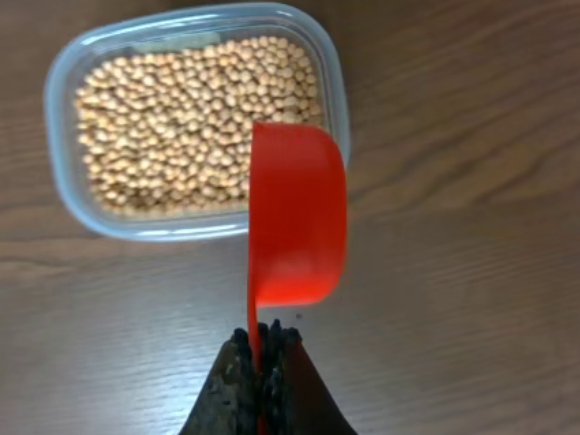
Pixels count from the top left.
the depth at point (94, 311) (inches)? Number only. 12.2
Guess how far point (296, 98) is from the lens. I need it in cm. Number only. 25.0
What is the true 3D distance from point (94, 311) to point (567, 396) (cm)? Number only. 33.9
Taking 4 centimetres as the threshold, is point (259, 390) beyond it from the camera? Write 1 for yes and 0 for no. 1
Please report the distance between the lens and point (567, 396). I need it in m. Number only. 0.328
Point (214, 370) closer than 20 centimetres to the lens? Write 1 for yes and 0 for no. 1
